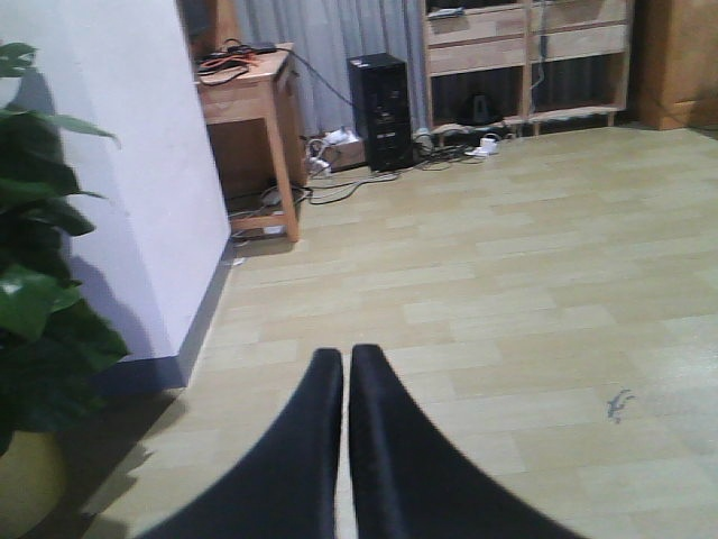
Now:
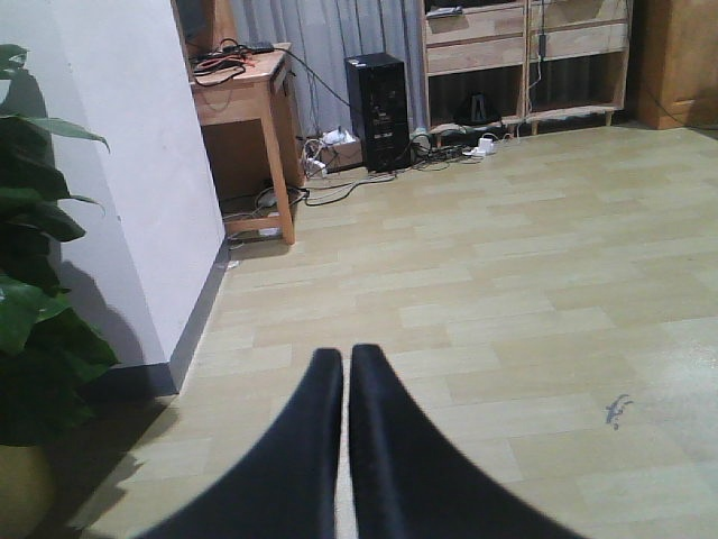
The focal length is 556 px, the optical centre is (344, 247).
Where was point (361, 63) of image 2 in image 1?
[364, 63]
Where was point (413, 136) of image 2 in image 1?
[415, 136]
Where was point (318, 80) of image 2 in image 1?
[320, 80]
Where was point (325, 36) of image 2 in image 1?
[329, 37]
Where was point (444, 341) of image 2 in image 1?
[448, 337]
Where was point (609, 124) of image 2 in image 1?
[611, 124]
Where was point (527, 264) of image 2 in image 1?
[530, 262]
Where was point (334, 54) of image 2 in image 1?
[337, 54]
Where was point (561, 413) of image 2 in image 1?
[563, 407]
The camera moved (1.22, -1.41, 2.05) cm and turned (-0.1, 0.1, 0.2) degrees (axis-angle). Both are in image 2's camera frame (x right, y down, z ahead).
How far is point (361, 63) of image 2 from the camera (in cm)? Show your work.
In image 1: (364, 63)
Lens distortion: small
Without the rotation = (364, 63) rotated by (0.1, -0.1, -0.2) degrees = (362, 62)
Shift in x = 362 - 361 = 1 px, too small to triangulate
Depth ~ 300.6 cm
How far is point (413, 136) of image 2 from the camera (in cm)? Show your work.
In image 1: (415, 136)
Lens distortion: small
Without the rotation = (415, 136) rotated by (0.1, -0.1, -0.2) degrees = (414, 135)
Shift in x = 414 - 413 = 1 px, too small to triangulate
Depth ~ 363.7 cm
